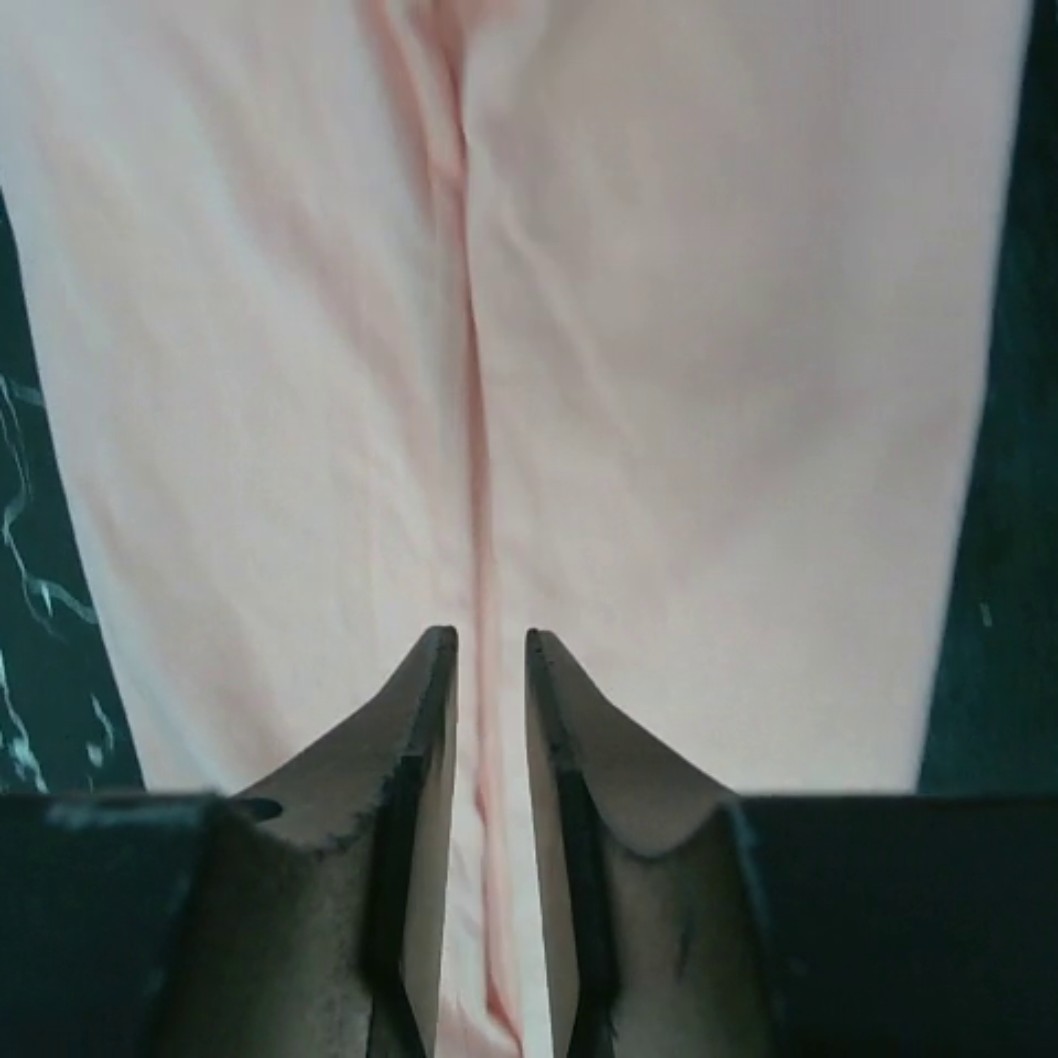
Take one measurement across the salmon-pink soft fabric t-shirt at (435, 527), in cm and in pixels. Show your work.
Physical size ~ 23.1 cm
Edges: (76, 527), (955, 527)
Size in pixels = 955 - 76 = 879 px
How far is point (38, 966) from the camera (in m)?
0.031
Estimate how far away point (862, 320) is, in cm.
17.6
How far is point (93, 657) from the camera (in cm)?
26.8
